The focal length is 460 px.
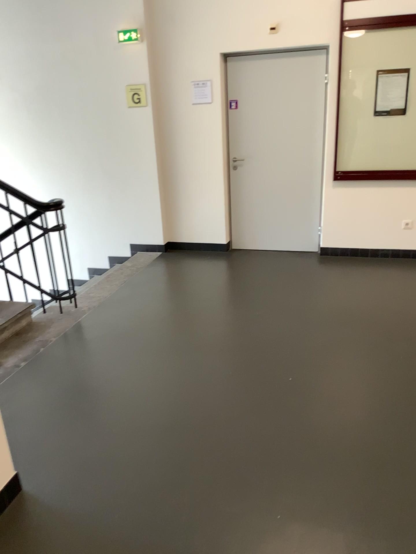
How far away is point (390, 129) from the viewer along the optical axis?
430 cm

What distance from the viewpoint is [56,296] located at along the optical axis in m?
3.73

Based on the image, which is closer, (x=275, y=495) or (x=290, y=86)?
(x=275, y=495)

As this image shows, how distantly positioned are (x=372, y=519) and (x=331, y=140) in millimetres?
3551

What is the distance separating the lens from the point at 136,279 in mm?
4484

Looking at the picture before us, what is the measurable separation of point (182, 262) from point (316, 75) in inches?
89.9

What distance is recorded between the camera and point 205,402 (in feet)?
8.37

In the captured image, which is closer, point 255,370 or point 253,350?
point 255,370

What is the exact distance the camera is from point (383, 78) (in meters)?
4.17

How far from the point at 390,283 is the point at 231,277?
4.65 feet

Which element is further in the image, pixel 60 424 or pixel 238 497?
pixel 60 424

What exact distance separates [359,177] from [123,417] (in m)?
3.34

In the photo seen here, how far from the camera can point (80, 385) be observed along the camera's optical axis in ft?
9.07

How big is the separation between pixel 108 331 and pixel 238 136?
2587 mm

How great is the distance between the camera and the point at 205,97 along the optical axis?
4.69 metres

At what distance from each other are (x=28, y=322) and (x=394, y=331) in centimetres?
271

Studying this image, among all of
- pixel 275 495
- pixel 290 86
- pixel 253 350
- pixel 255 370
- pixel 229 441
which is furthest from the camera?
pixel 290 86

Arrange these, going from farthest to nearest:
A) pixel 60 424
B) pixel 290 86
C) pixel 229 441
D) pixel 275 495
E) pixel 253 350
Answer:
pixel 290 86
pixel 253 350
pixel 60 424
pixel 229 441
pixel 275 495

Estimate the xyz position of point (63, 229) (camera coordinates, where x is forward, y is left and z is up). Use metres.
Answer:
(3.76, 1.18, 0.34)

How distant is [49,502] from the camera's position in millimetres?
1943

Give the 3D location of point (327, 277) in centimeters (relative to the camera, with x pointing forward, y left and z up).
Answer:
(426, -112, -6)

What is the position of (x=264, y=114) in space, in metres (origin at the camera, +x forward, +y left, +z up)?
(4.72, -0.59, 1.61)

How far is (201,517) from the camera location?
183 centimetres
